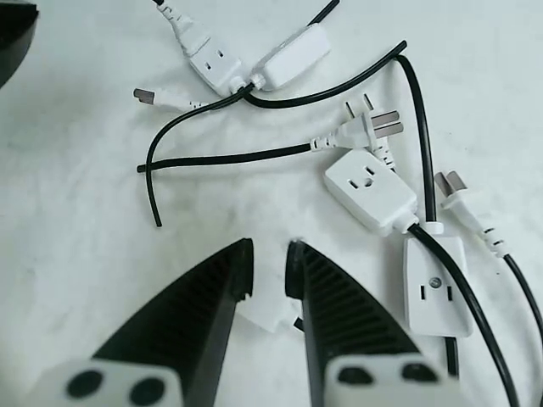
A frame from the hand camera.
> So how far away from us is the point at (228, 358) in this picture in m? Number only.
0.220
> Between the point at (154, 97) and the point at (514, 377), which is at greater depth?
point at (154, 97)
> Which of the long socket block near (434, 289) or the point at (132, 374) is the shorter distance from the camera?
point at (132, 374)
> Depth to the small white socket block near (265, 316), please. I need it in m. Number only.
0.210
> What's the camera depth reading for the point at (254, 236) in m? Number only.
0.242
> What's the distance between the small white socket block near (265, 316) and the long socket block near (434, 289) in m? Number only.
0.088
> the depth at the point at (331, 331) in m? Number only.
0.091
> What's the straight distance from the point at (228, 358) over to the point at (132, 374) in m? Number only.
0.157
